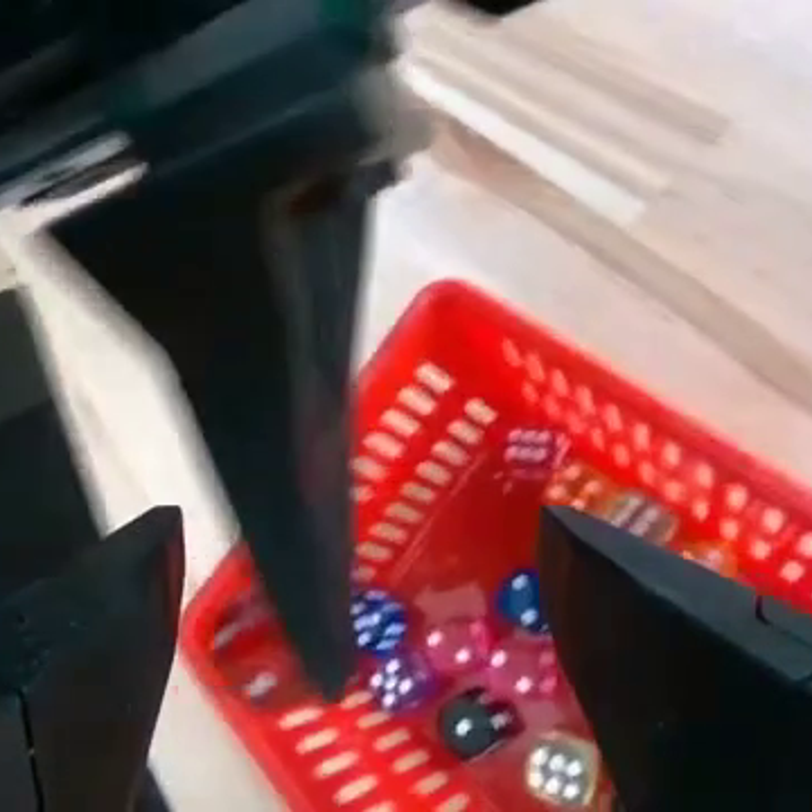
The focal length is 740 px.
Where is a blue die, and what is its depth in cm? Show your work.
Pixel: (519, 596)
Opposite edges: (514, 573), (525, 629)
Size in the image = sqrt((525 - 514)^2 + (629 - 573)^2) = 57 px
Real size: about 1.4 cm
Distance from the camera = focal length * real size / size in the image = 740 * 1.4 / 57 = 18.2 cm
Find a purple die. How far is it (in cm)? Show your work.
Pixel: (400, 684)
Opposite edges: (374, 695), (428, 668)
Size in the image = sqrt((428 - 374)^2 + (695 - 668)^2) = 60 px
Real size: about 1.6 cm
Distance from the camera = focal length * real size / size in the image = 740 * 1.6 / 60 = 19.7 cm
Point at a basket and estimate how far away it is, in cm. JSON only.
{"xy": [470, 380], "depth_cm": 19.0}
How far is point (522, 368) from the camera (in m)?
0.175
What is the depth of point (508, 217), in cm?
22.9
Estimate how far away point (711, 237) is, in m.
0.195
